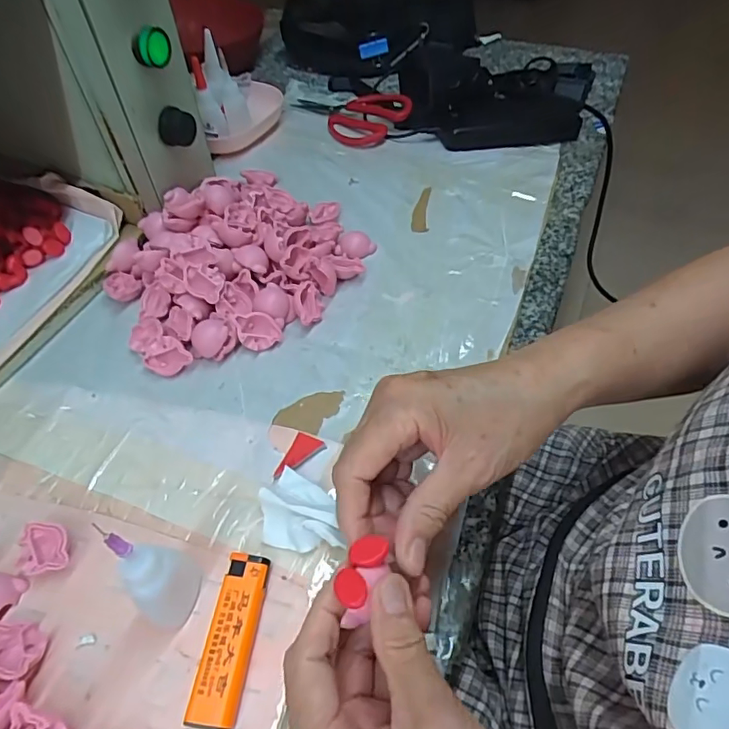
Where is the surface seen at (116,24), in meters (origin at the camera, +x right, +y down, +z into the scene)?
(-0.183, -0.251, 0.380)

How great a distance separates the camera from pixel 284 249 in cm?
42.5

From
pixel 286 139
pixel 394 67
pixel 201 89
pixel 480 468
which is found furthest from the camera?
pixel 394 67

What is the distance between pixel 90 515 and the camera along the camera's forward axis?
0.318 meters

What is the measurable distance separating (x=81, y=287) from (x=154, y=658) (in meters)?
0.297

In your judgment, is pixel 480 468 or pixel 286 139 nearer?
pixel 480 468

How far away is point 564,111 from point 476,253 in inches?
11.31

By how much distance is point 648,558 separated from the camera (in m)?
0.214

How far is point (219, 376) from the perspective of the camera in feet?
1.261

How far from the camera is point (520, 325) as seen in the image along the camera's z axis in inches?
16.52

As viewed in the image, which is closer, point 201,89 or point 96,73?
point 96,73

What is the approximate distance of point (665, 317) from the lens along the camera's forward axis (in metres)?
0.289

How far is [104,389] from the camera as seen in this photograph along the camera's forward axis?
38.0 cm

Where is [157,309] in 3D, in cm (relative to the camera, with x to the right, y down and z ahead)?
(-16.8, -4.4, 41.7)

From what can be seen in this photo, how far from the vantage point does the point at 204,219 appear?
0.453 meters

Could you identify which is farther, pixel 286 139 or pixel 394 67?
pixel 394 67

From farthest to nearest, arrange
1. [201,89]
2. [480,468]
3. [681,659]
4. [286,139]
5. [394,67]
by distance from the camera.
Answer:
[394,67] > [286,139] > [201,89] > [480,468] > [681,659]

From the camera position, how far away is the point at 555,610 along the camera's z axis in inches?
12.39

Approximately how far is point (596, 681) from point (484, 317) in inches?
10.16

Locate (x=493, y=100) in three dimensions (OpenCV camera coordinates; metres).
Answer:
(0.149, -0.305, 0.593)

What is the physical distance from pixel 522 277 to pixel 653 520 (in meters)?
0.264

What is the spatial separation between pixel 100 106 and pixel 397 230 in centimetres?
26.1

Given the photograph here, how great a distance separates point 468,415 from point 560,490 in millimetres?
227
